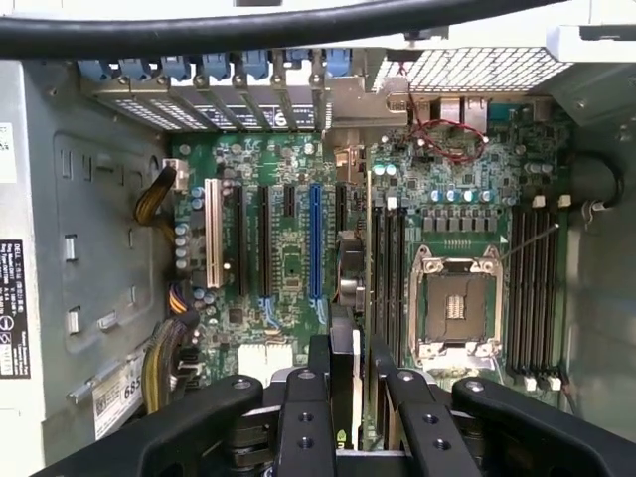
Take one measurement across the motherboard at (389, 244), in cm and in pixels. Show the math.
Real size ≈ 31.8 cm
Endpoints: (175, 238), (565, 250)
Apparent size = √((565 − 175)² + (250 − 238)²) = 390 px
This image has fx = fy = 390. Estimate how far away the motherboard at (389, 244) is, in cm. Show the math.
Depth = focal length × real size / apparent size = 390 × 31.8 / 390 = 31.8 cm
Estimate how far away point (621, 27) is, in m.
0.176
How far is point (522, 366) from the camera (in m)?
0.321
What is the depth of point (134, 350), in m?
0.271
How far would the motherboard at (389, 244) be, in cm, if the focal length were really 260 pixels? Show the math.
Depth = focal length × real size / apparent size = 260 × 31.8 / 390 = 21.2 cm
